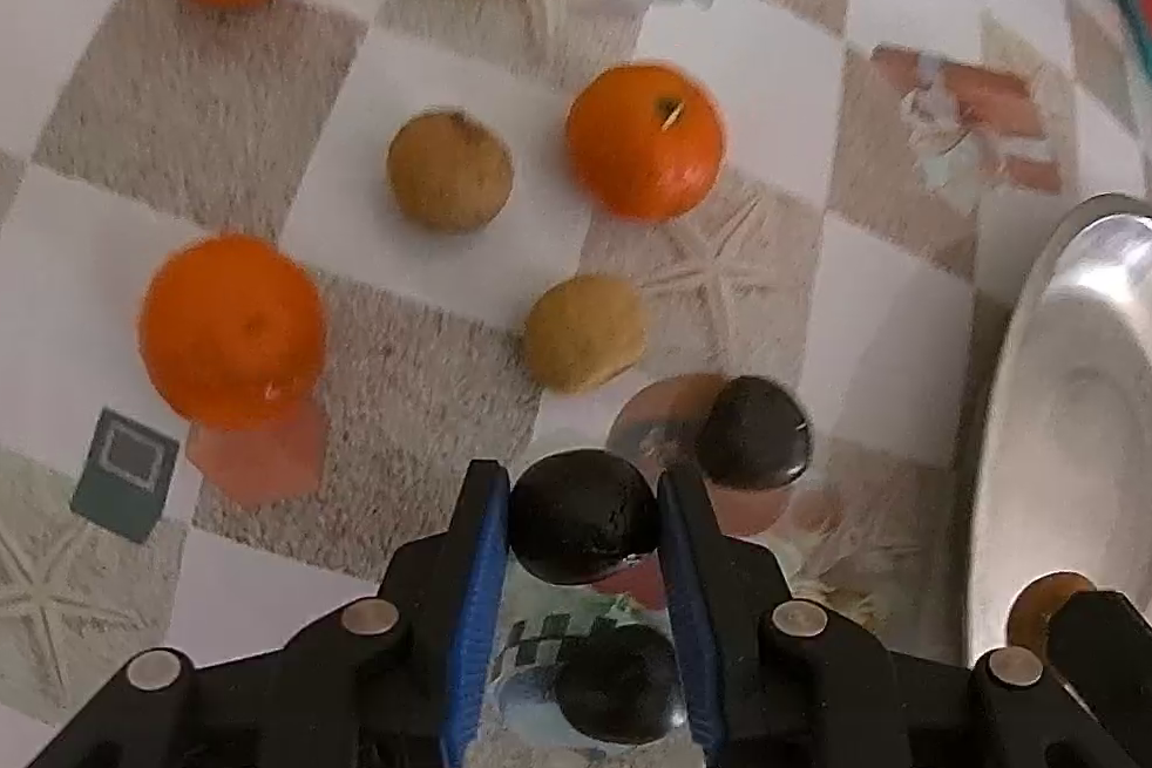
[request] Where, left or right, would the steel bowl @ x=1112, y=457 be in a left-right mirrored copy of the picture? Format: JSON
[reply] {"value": "left"}
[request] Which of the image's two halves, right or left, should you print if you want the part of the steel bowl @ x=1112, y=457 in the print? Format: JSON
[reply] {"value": "right"}
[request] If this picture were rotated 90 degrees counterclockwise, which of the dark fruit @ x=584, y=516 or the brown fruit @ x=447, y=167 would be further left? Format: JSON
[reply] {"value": "the brown fruit"}
